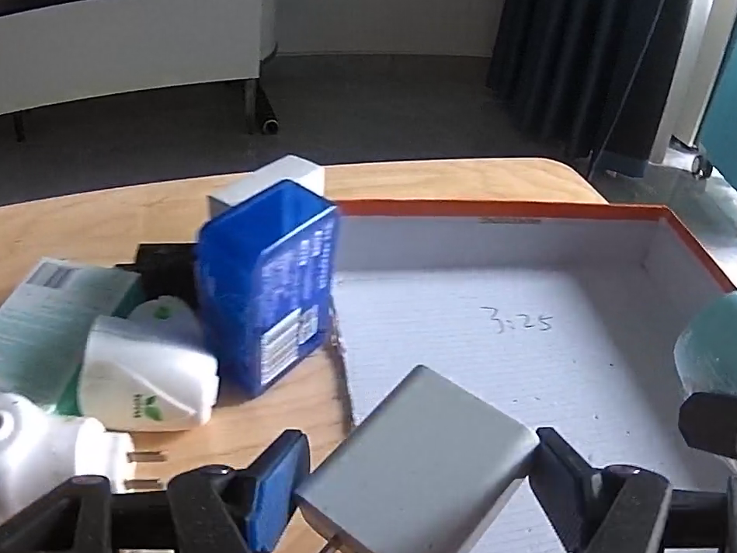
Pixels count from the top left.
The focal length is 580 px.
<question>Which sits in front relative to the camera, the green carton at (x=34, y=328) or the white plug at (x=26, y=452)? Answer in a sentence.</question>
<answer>Of the white plug at (x=26, y=452) and the green carton at (x=34, y=328), the one nearer the lens is the white plug.</answer>
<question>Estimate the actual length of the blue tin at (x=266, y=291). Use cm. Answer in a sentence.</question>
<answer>Along its longest axis, the blue tin at (x=266, y=291) measures 10.8 centimeters.</answer>
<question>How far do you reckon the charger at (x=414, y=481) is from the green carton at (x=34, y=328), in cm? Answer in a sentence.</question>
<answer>Taking depth into account, the charger at (x=414, y=481) and the green carton at (x=34, y=328) are 20.9 centimeters apart.</answer>
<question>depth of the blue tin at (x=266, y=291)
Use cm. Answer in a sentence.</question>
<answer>Looking through the camera, the blue tin at (x=266, y=291) is about 22.0 centimeters away.</answer>
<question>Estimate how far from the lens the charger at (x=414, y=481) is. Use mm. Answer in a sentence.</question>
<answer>The charger at (x=414, y=481) lies at roughly 122 millimeters from the camera.</answer>
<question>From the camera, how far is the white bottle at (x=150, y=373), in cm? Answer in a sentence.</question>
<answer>The white bottle at (x=150, y=373) has a depth from the camera of 21.1 centimeters.</answer>
